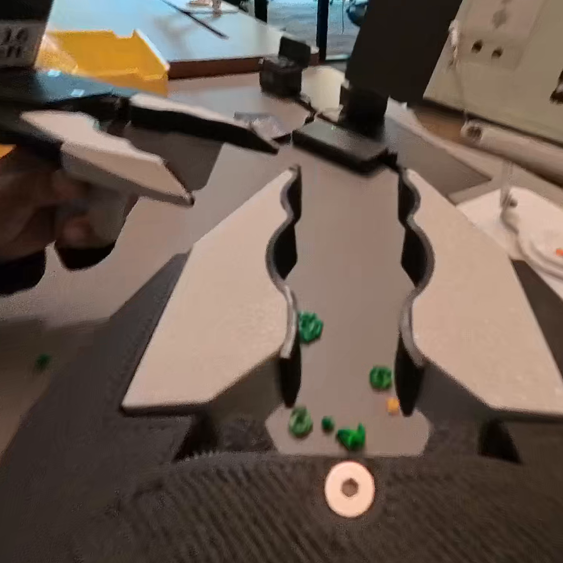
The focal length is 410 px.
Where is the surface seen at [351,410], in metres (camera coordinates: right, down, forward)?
(0.049, 0.082, 0.282)

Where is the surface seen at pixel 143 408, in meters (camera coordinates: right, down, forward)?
(-0.020, 0.018, 0.072)

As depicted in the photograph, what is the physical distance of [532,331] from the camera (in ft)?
0.232

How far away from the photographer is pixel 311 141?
529 mm

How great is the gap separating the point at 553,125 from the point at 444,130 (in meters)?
0.083

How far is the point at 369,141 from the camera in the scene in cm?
52.4

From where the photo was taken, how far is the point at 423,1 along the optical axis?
291 millimetres

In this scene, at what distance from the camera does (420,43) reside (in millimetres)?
299

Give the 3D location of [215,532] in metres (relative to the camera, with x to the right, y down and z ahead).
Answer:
(-0.007, 0.028, 0.054)

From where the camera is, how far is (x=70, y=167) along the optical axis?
8.14 inches

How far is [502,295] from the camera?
0.078m

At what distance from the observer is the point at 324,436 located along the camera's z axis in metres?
0.272

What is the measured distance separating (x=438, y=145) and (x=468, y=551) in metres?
0.611

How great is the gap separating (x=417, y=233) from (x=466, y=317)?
28 mm

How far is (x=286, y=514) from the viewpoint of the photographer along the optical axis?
0.177ft
